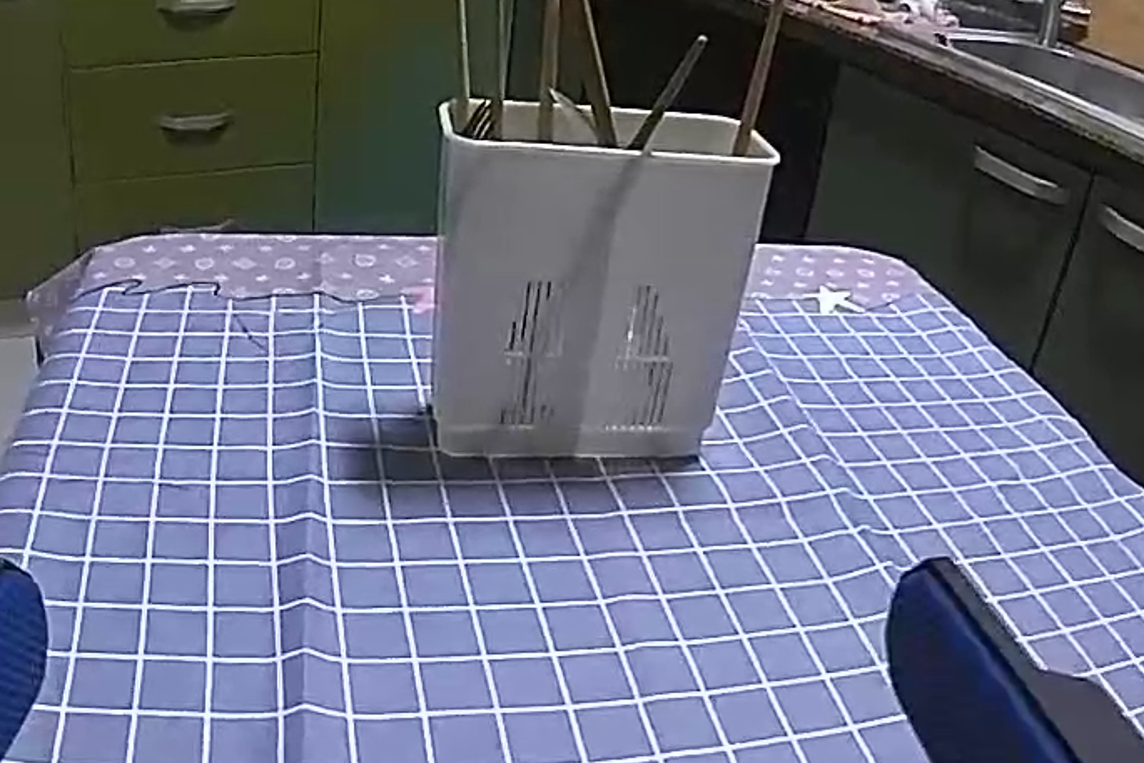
Seen from the camera, of the white slotted utensil holder at pixel column 600, row 298 and the blue checked cloth at pixel column 541, row 748 the further one is the white slotted utensil holder.
The white slotted utensil holder at pixel column 600, row 298 measures 14 cm across.
The straight-line distance between the blue checked cloth at pixel column 541, row 748 and the white slotted utensil holder at pixel column 600, row 298 is 20 cm.
